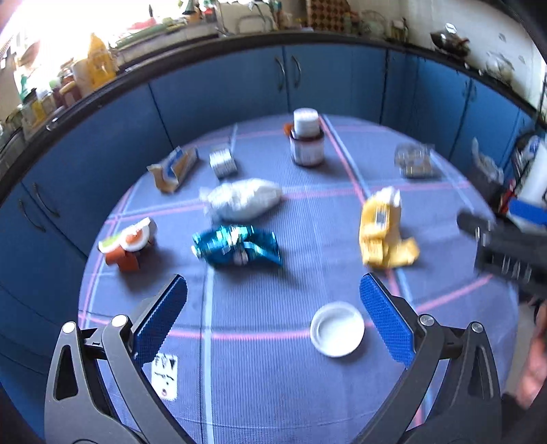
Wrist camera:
Input: Which lies at the greater depth: the white crumpled bag located at x=243, y=200 or the teal wrapper located at x=236, y=244?
Output: white crumpled bag
Input: Which lies at the greater depth: the round blue checked table located at x=274, y=393 or the white lid located at x=337, y=330?
Output: white lid
Input: Which lies at the greater depth: the torn carton located at x=174, y=167 or the white cap located at x=306, y=123?
Output: torn carton
Input: Which lies at the greater depth: the crumpled yellow wrapper located at x=383, y=232 or the spot at x=270, y=70?
Output: spot at x=270, y=70
Input: Which lies at the greater depth: the spot at x=245, y=285 or the spot at x=203, y=131?
Output: spot at x=203, y=131
Input: Which lies at the greater depth: the spot at x=249, y=230 or the spot at x=365, y=193?
Output: spot at x=365, y=193
Input: does the spot at x=229, y=258 sit closer to the lens than the spot at x=360, y=189 does
Output: yes
